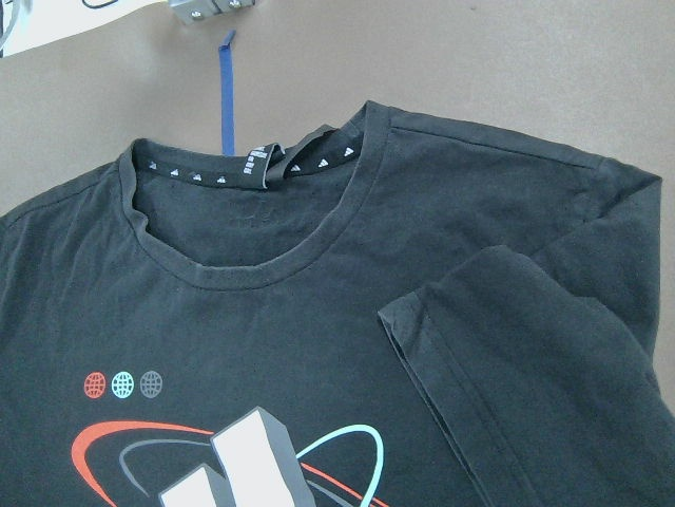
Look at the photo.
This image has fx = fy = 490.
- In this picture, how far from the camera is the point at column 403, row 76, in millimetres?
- Estimated at 335 mm.
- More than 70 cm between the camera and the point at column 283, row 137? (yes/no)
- No
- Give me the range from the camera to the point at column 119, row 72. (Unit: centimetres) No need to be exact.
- Depth: 41 cm.
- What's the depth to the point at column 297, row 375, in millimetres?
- Roughly 307 mm from the viewpoint.
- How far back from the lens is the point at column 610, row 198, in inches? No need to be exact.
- It's roughly 11 in from the lens.
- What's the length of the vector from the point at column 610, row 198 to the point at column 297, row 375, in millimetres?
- Somewhere around 212 mm.
